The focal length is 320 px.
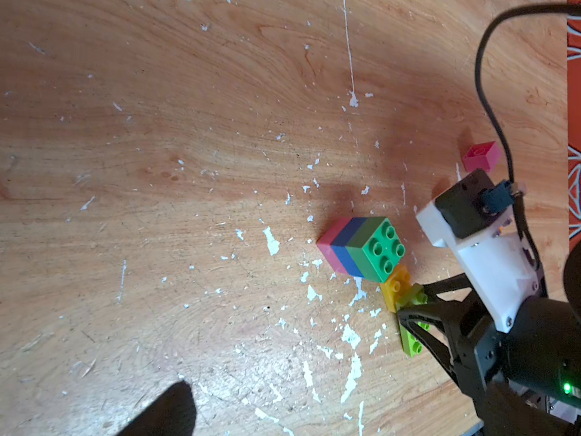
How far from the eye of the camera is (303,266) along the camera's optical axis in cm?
25.5

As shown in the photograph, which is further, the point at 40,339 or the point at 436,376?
the point at 436,376

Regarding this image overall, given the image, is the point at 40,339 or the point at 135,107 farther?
the point at 135,107

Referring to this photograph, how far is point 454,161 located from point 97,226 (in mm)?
348

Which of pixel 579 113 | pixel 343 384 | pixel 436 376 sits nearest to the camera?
pixel 343 384

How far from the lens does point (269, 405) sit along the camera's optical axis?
0.785ft

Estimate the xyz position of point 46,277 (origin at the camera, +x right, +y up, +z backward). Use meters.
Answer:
(-0.121, -0.028, -0.181)

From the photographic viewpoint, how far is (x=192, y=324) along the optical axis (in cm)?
21.4

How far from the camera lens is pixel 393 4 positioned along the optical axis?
30.7cm

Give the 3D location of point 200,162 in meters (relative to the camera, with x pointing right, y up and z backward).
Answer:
(-0.056, 0.034, -0.218)

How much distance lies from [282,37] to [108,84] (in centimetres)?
12.4

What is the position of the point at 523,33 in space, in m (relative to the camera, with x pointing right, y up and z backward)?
(0.362, 0.270, -0.449)

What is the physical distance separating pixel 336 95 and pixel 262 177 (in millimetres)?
98

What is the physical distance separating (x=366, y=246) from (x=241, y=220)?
0.289ft

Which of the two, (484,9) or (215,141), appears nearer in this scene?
(215,141)

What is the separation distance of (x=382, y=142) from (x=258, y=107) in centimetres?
12.7

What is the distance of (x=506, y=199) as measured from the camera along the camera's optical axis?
0.181 metres

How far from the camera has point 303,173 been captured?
0.255m

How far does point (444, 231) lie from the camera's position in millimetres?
210

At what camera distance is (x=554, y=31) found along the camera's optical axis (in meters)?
0.511

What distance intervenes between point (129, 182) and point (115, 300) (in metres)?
0.062

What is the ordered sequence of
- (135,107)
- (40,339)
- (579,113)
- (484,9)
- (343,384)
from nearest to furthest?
(40,339) → (135,107) → (343,384) → (484,9) → (579,113)

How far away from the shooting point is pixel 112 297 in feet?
0.639
